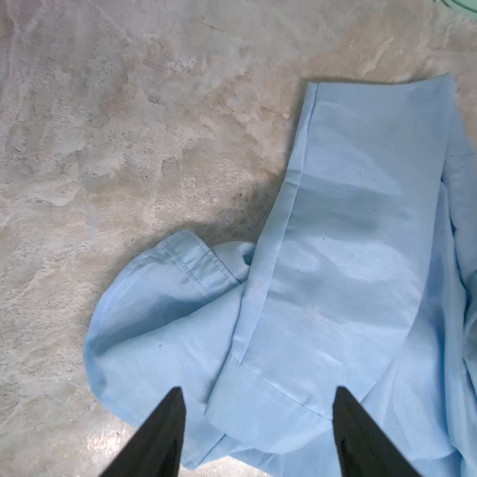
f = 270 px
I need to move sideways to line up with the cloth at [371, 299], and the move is 10.2 cm right.
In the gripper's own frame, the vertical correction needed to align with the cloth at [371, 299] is 5.7 cm down.
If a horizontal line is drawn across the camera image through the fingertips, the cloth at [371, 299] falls above it.
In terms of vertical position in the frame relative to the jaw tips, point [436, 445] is further down.
